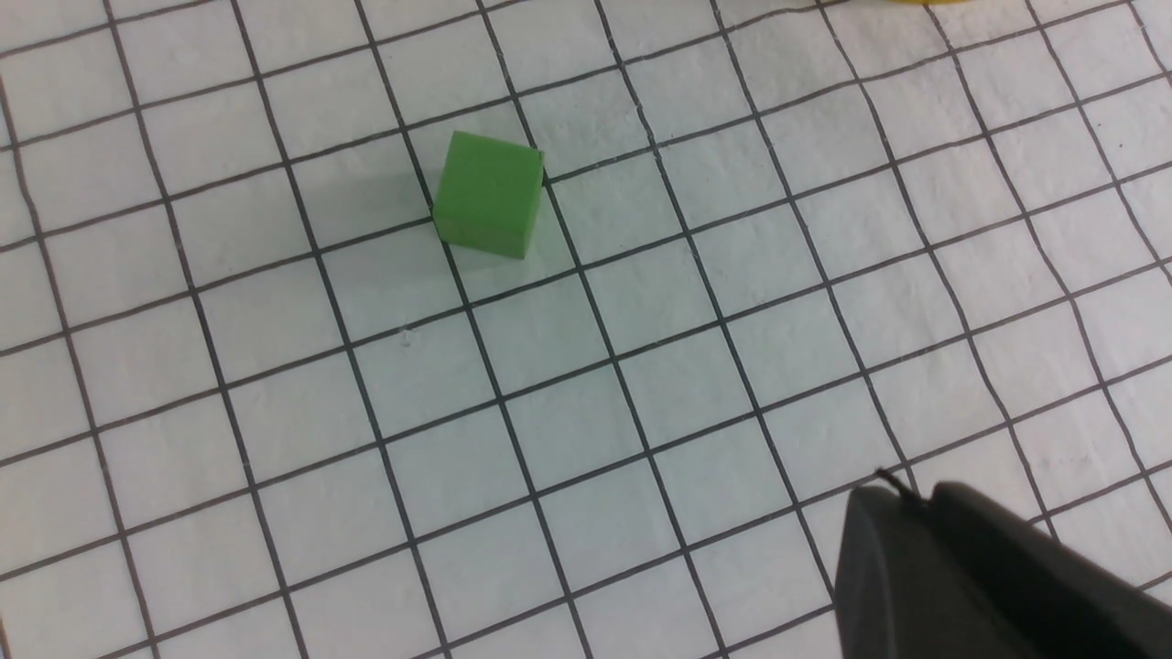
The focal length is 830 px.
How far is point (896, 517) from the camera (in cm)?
10.2
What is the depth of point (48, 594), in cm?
29.9
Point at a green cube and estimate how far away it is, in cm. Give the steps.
Position in the image: (490, 184)
Endpoints: (476, 248), (501, 141)
Apparent size = sqrt((501 - 476)^2 + (248 - 141)^2) = 110 px
Physical size: about 4.3 cm
Depth = focal length * physical size / apparent size = 830 * 4.3 / 110 = 32.4 cm
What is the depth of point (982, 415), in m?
0.348
